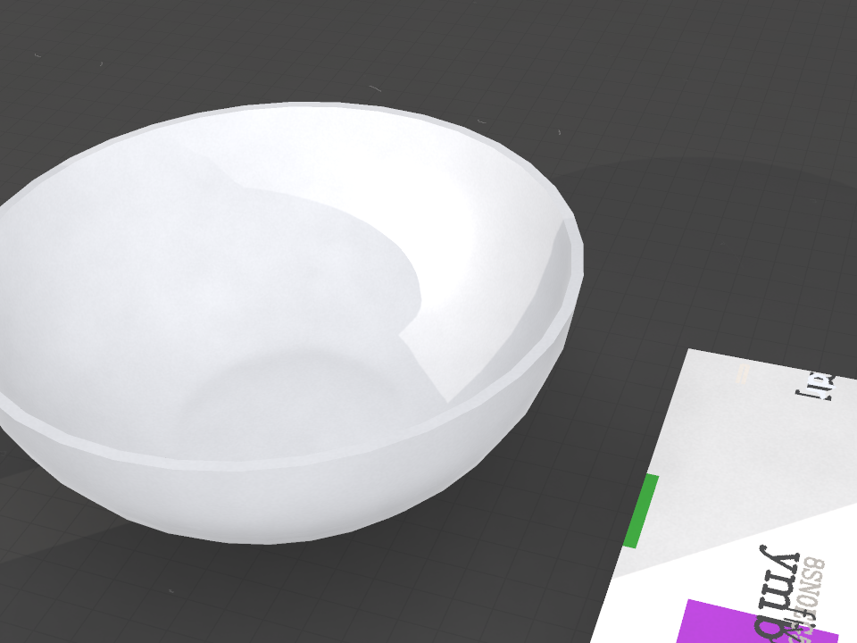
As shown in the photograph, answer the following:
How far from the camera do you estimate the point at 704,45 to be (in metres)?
0.56

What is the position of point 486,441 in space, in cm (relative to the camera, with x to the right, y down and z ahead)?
(1.3, 2.7, 32.1)

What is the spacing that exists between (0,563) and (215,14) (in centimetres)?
31.5

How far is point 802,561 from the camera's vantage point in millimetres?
307

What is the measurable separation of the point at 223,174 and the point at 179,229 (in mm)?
21

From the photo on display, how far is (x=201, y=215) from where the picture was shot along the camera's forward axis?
41.8 cm

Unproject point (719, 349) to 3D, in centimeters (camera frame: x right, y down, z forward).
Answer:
(8.5, 0.8, 41.2)

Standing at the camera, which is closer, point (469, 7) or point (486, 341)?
point (486, 341)

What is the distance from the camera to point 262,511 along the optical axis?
303 mm

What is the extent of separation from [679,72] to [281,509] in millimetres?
309

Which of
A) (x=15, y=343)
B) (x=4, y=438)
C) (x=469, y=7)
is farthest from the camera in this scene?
(x=469, y=7)

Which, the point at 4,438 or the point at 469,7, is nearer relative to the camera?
the point at 4,438

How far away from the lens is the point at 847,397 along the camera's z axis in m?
0.35

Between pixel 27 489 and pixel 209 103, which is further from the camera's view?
pixel 209 103

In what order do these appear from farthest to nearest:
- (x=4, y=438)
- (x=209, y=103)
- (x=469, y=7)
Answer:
(x=469, y=7)
(x=209, y=103)
(x=4, y=438)

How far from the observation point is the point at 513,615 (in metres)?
0.34

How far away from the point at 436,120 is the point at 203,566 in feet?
0.47

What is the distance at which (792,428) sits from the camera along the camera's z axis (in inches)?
13.44

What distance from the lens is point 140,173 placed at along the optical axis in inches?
16.04

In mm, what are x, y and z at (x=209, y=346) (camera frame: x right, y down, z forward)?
(-64, 7, 411)

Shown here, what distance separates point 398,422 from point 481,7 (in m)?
0.27

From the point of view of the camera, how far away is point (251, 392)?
0.40 m

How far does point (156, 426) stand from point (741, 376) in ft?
0.52
